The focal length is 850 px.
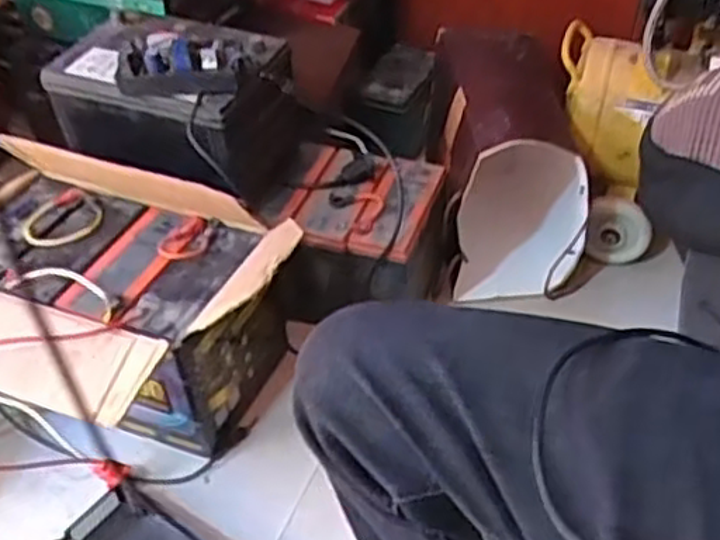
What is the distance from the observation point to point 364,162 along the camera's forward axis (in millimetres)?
1100

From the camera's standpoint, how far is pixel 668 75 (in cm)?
108.3

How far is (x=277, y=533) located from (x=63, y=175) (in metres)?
0.481

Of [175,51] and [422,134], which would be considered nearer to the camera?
[175,51]

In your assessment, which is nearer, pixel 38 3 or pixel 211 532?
pixel 211 532

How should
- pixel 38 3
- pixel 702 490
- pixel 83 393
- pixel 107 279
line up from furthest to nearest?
pixel 38 3 → pixel 107 279 → pixel 83 393 → pixel 702 490

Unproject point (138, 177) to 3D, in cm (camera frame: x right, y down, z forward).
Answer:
(-23.6, -9.9, 96.6)

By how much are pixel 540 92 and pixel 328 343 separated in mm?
669

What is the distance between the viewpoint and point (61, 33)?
51.36 inches

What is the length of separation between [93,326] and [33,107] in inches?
24.02

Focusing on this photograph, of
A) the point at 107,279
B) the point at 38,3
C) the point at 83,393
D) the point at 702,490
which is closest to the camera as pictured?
the point at 702,490

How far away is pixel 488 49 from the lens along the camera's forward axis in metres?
1.136

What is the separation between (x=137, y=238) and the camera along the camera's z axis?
3.320ft

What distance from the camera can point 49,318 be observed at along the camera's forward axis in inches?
35.78

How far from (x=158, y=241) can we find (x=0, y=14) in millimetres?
571

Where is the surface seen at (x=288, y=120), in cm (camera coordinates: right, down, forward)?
(-9.0, -19.7, 114.6)

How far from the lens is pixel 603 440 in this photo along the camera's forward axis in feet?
1.466

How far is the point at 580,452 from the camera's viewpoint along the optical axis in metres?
0.456

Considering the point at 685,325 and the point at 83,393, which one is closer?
the point at 83,393

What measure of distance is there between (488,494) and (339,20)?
3.454 ft

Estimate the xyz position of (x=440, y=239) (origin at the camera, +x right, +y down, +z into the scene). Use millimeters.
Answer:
(115, -42, 1181)

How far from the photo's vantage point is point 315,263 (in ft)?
3.554

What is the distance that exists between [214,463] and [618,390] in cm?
64.2
